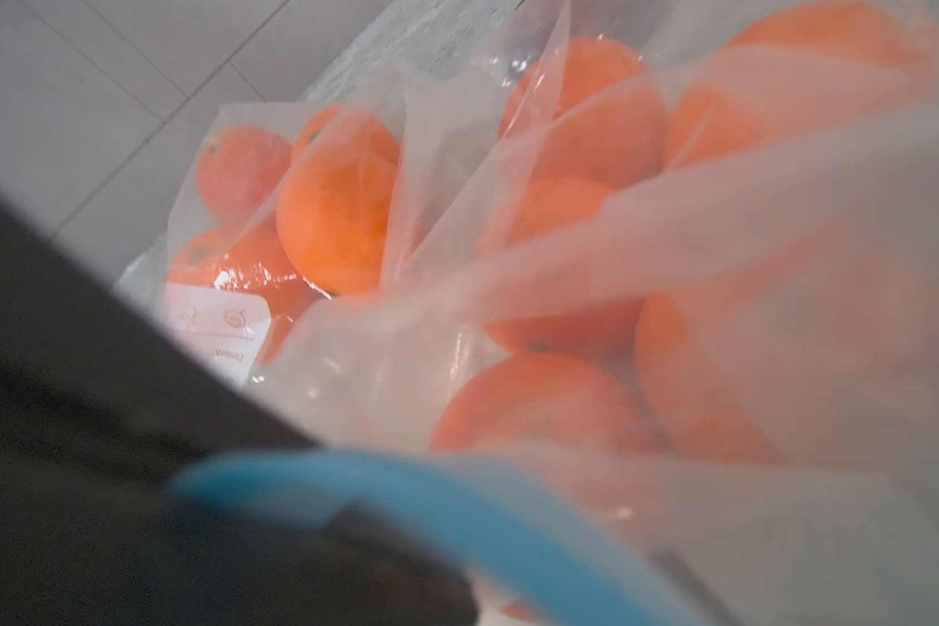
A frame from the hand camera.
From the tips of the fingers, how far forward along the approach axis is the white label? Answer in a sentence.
To be level with the white label, the gripper must still advance 10.9 centimetres.

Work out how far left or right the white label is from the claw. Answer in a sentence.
Taken left-right from the claw, the white label is located 15.2 centimetres to the left.

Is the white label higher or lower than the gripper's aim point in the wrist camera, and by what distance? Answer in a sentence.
In the wrist camera image, the vertical offset of the white label from the gripper's pointing line is 0.6 centimetres up.

